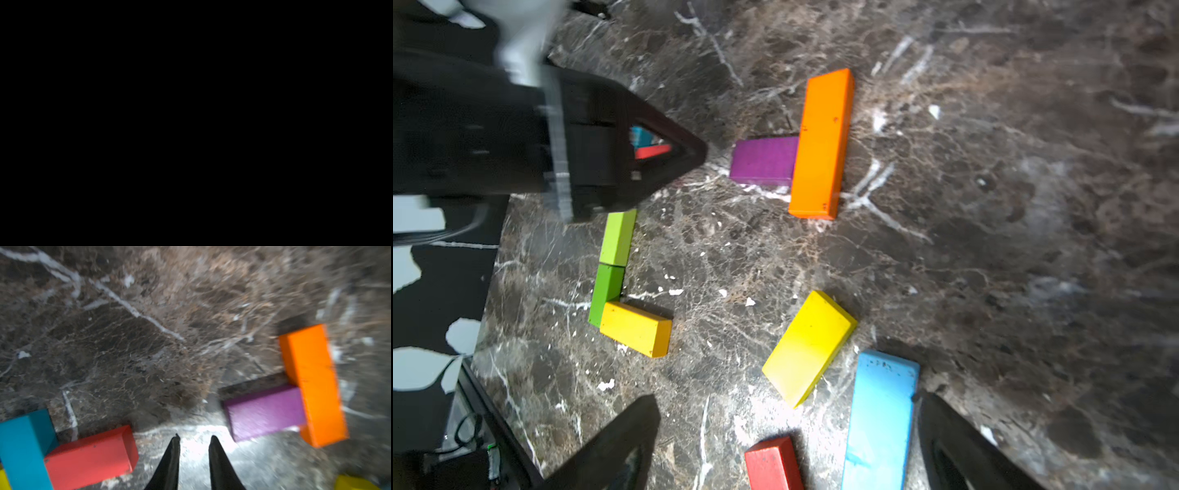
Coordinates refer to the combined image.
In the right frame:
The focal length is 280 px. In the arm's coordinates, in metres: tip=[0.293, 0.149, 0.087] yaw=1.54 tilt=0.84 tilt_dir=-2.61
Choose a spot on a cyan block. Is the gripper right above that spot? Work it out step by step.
Cyan block: at (883, 407)
Where the gripper would land: (853, 371)
Gap right in the picture ≈ 0.018 m
Gap up in the picture ≈ -0.011 m
Picture right, in the arm's axes = (cos(yaw), sin(yaw)) = (cos(1.54), sin(1.54)) = (0.031, 1.000)
Picture up, in the arm's axes = (-sin(yaw), cos(yaw)) = (-1.000, 0.031)
Move = gap right * picture right + gap up * picture up = 0.018 * (0.031, 1.000) + (-0.011) * (-1.000, 0.031) = (0.012, 0.018) m
Goal = tip + move = (0.293, 0.149) + (0.012, 0.018) = (0.305, 0.167) m
Length of the move = sqrt(0.012^2 + 0.018^2) = 0.022 m
Lined up (within 0.02 m)? 0.022 >= 0.02, so no
